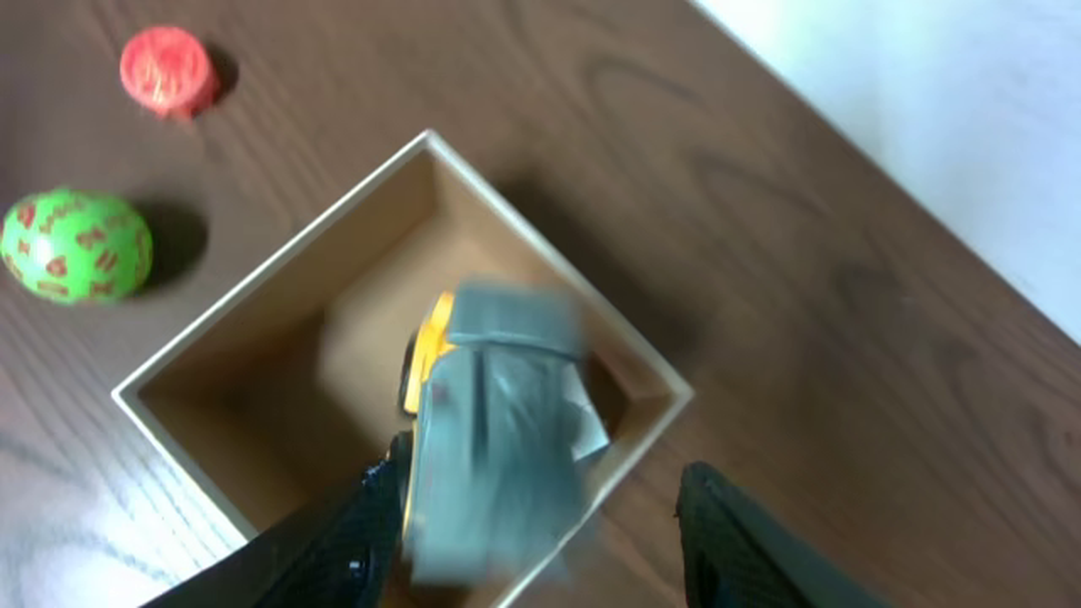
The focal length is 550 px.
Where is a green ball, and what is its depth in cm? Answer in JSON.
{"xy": [76, 233], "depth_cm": 28.4}
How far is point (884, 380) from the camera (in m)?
0.382
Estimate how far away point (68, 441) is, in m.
0.318
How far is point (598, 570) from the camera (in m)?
0.336
